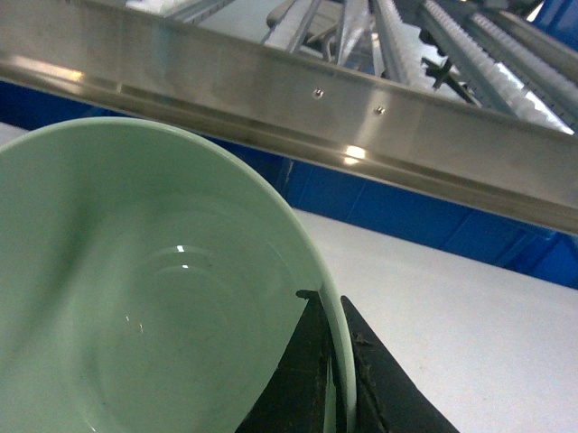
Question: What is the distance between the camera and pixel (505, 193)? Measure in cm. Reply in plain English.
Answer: The camera sees pixel (505, 193) at a depth of 37.7 cm.

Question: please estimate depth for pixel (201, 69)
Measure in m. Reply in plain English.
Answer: Pixel (201, 69) appears at a camera distance of 0.319 m.

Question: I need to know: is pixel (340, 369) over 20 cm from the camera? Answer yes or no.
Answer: no

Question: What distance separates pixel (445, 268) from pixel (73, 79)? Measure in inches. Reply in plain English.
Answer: The straight-line distance between pixel (445, 268) and pixel (73, 79) is 17.8 in.

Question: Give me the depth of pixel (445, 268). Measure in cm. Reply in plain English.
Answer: The distance from the camera to pixel (445, 268) is 44.3 cm.

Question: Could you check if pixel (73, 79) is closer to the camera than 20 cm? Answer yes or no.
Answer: no

